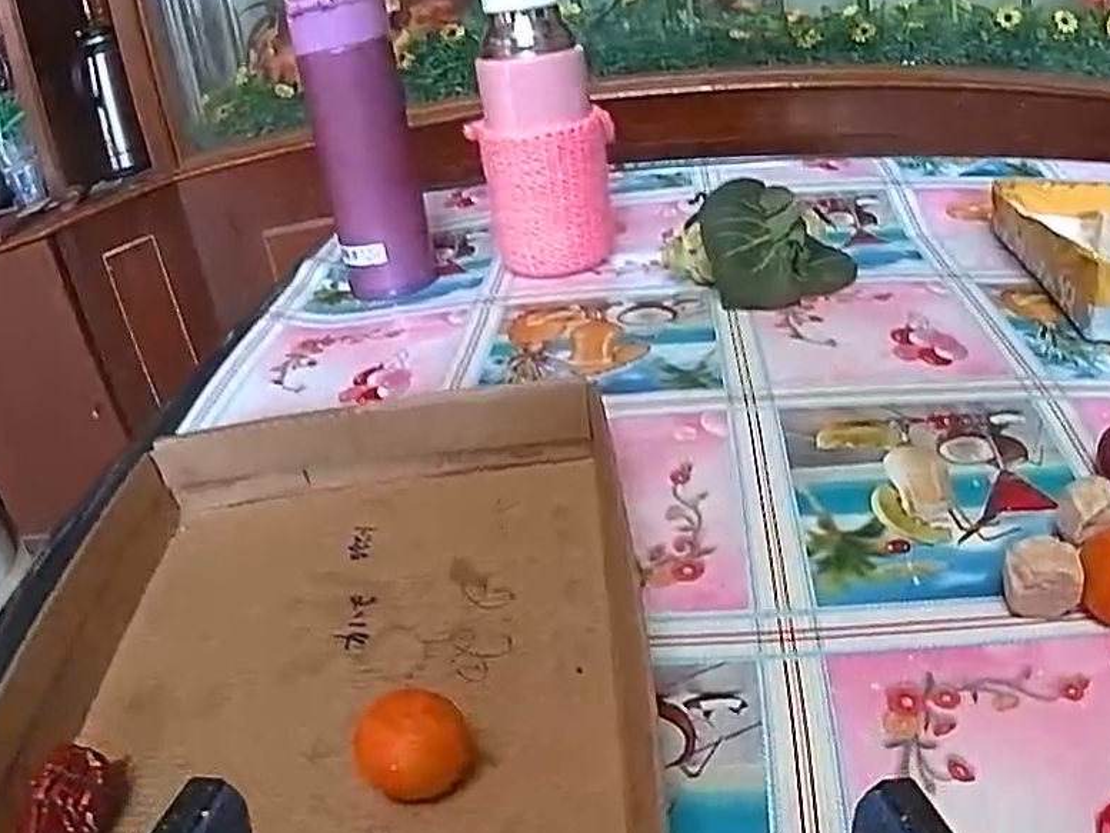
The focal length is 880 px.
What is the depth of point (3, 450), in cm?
154.1
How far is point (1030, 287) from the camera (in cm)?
46.4
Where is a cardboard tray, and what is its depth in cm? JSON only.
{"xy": [267, 573], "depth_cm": 33.7}
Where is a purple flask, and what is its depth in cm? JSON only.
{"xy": [339, 26], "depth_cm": 45.3}
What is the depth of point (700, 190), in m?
0.613
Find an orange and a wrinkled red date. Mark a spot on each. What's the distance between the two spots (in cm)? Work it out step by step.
Orange: at (410, 747), depth: about 22.9 cm
Wrinkled red date: at (76, 786), depth: about 23.4 cm
Difference across the image: about 11.0 cm
Depth difference = 23.4 - 22.9 = 0.5 cm
Straight-line distance = sqrt(difference across the image^2 + depth difference^2) = sqrt(11.0^2 + 0.5^2) = 11.0 cm
